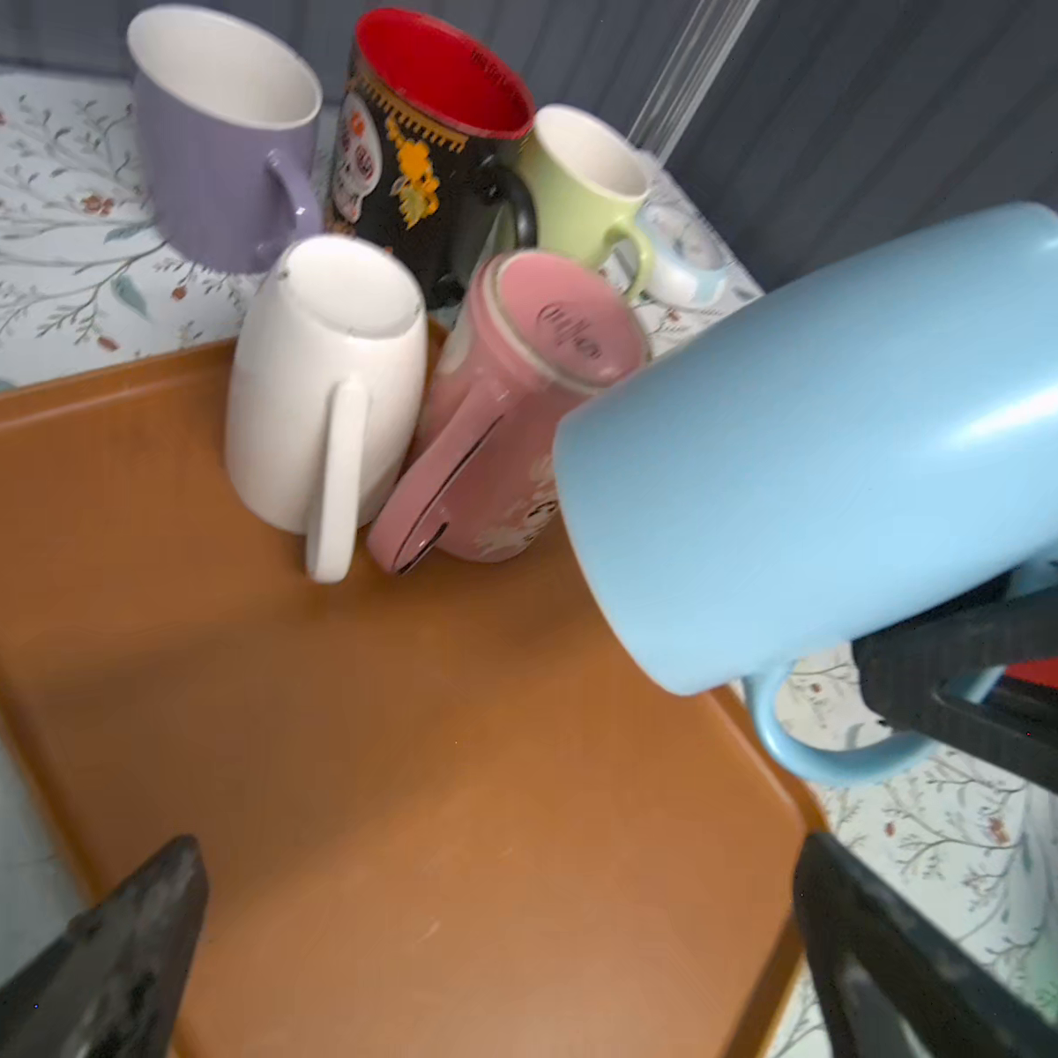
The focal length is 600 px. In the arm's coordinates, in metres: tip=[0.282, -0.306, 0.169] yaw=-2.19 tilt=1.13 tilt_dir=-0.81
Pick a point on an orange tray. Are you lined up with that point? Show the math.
Orange tray: pixel (501, 839)
Spot straight below the gripper: (332, 938)
Gap right in the image ≈ 0.064 m
Gap up in the image ≈ 0.033 m
Image right, in the arm's axes = (cos(yaw), sin(yaw)) = (cos(-2.19), sin(-2.19)) = (-0.580, -0.814)
Image up, in the arm's axes = (-sin(yaw), cos(yaw)) = (0.814, -0.580)
Move = gap right × image right + gap up × image up = 0.064 × (-0.580, -0.814) + 0.033 × (0.814, -0.580) = (-0.010, -0.071) m
Goal = tip + move = (0.282, -0.306) + (-0.010, -0.071) = (0.272, -0.377) m
Distance to move = √((-0.010)² + (-0.071)²) = 0.072 m
Lined up (within 0.02 m)? 0.072 ≥ 0.02, so no
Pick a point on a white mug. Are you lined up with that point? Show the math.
White mug: pixel (331, 358)
Spot straight below the gripper: (332, 938)
Gap right in the image ≈ -0.042 m
Gap up in the image ≈ 0.155 m
Image right, in the arm's axes = (cos(yaw), sin(yaw)) = (cos(-2.19), sin(-2.19)) = (-0.580, -0.814)
Image up, in the arm's axes = (-sin(yaw), cos(yaw)) = (0.814, -0.580)
Move = gap right × image right + gap up × image up = -0.042 × (-0.580, -0.814) + 0.155 × (0.814, -0.580) = (0.151, -0.056) m
Goal = tip + move = (0.282, -0.306) + (0.151, -0.056) = (0.433, -0.362) m
Distance to move = √(0.151² + (-0.056)²) = 0.161 m
Lined up (within 0.02 m)? 0.161 ≥ 0.02, so no
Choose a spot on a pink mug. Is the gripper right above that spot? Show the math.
Pink mug: pixel (547, 339)
Spot straight below the gripper: (332, 938)
Gap right in the image ≈ 0.035 m
Gap up in the image ≈ 0.180 m
Image right, in the arm's axes = (cos(yaw), sin(yaw)) = (cos(-2.19), sin(-2.19)) = (-0.580, -0.814)
Image up, in the arm's axes = (-sin(yaw), cos(yaw)) = (0.814, -0.580)
Move = gap right × image right + gap up × image up = 0.035 × (-0.580, -0.814) + 0.180 × (0.814, -0.580) = (0.126, -0.133) m
Goal = tip + move = (0.282, -0.306) + (0.126, -0.133) = (0.408, -0.439) m
Distance to move = √(0.126² + (-0.133)²) = 0.183 m
Lined up (within 0.02 m)? 0.183 ≥ 0.02, so no
